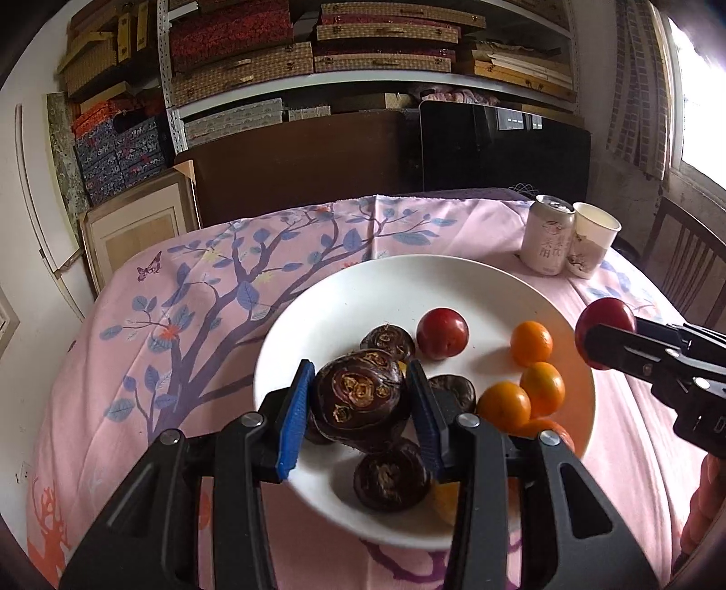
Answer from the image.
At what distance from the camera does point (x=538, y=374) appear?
Around 6.1 inches

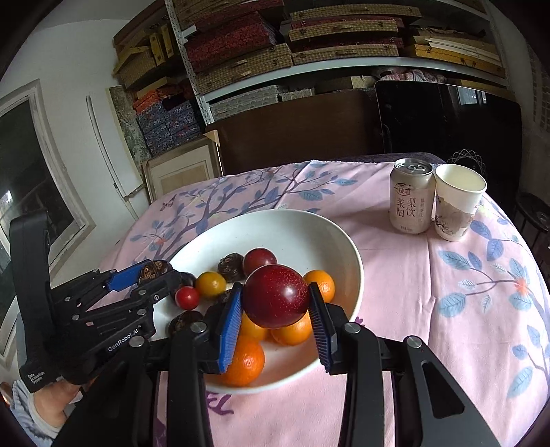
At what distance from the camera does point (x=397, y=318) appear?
Around 6.8 inches

